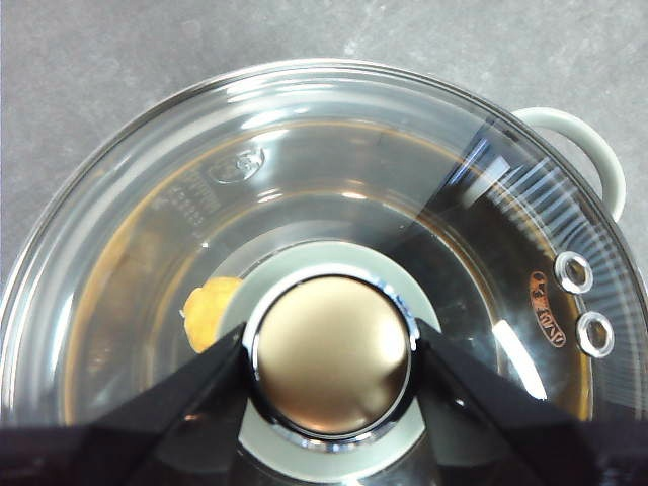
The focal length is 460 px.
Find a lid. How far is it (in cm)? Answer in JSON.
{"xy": [268, 161], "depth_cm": 19.9}
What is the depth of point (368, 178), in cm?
20.5
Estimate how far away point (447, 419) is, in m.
0.113
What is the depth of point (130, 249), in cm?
19.1
